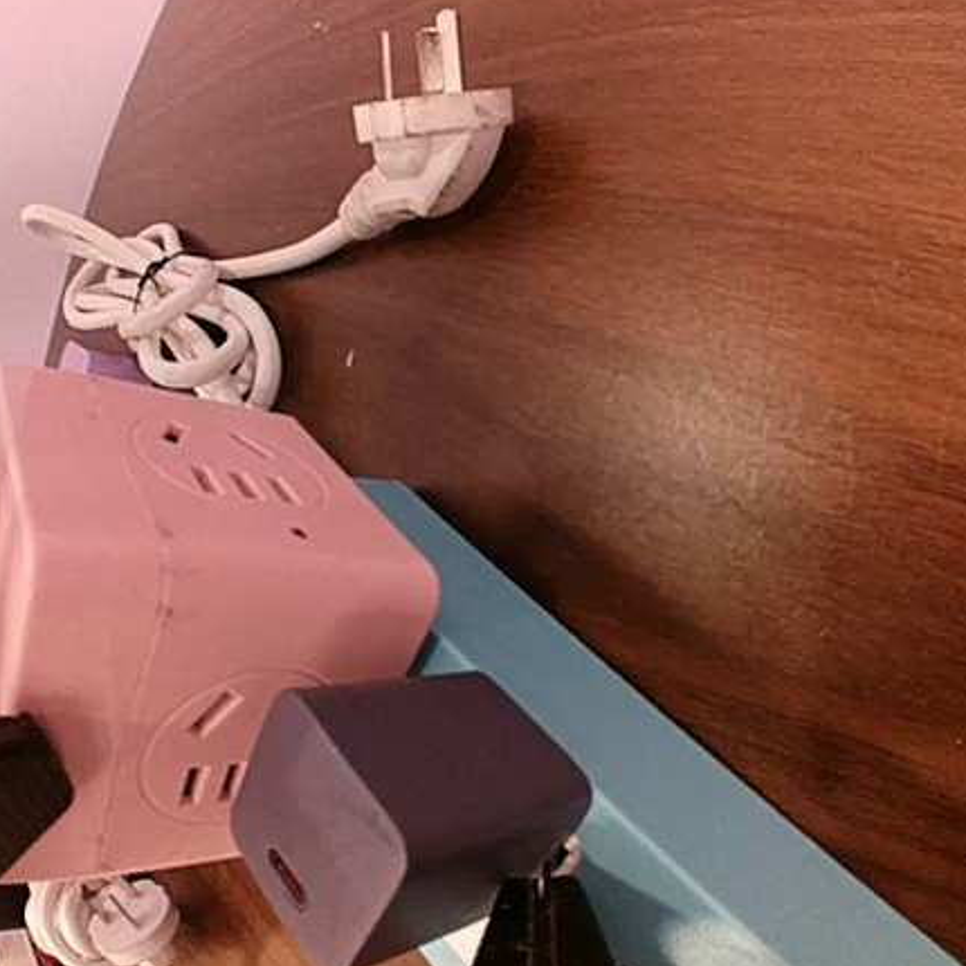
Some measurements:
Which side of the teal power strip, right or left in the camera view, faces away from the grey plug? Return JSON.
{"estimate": "right"}
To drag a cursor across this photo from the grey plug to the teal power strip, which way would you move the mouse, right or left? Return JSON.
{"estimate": "right"}
